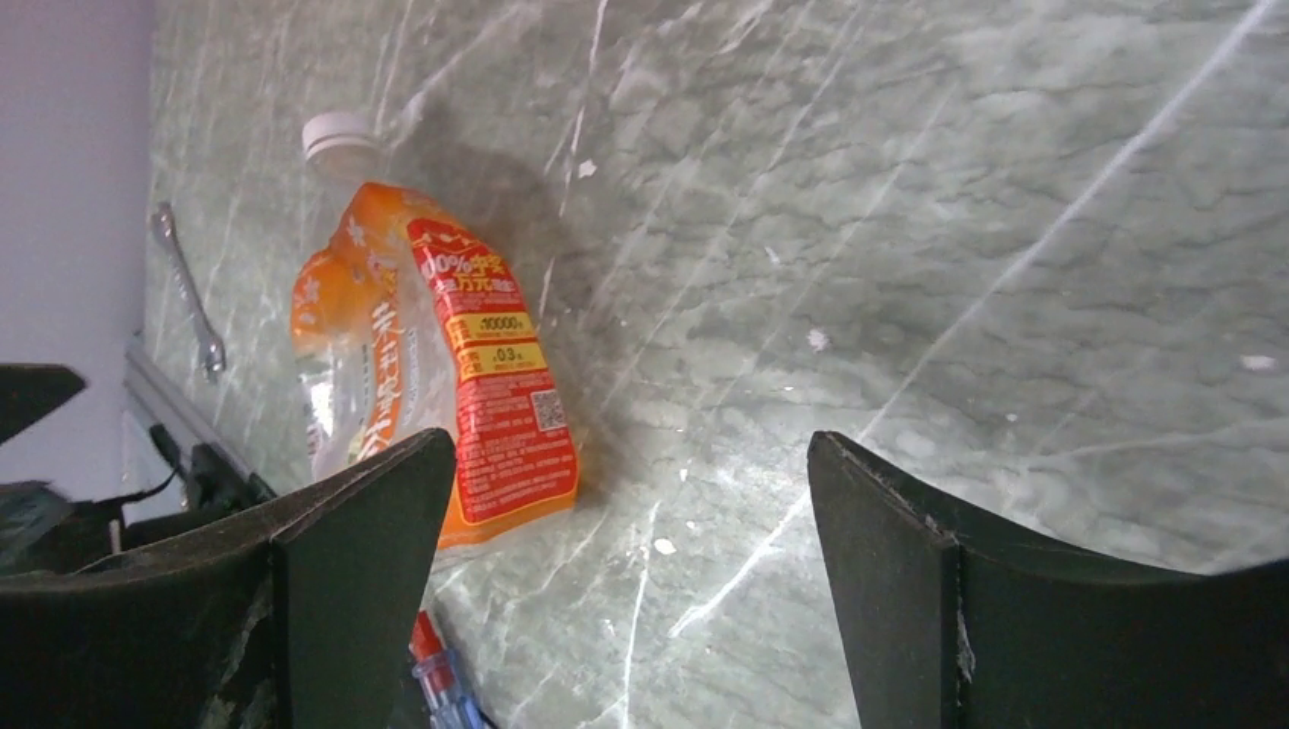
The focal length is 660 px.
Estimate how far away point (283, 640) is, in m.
0.08
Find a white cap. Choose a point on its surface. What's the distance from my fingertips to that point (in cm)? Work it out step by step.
Where the fingertips would meet: pixel (630, 444), depth ≈ 14.9 cm
White cap: pixel (338, 128), depth ≈ 27.8 cm
Forward = object depth - fingertip depth = 27.8 - 14.9 = 12.9 cm
Right of the fingertips ≈ -12.9 cm
Down from the fingertips ≈ -11.8 cm
Total distance = √(forward² + right² + down²) = √(12.9² + (-12.9)² + (-11.8)²) = 21.7 cm
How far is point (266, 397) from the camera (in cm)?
43.8
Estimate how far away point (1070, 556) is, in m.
0.07
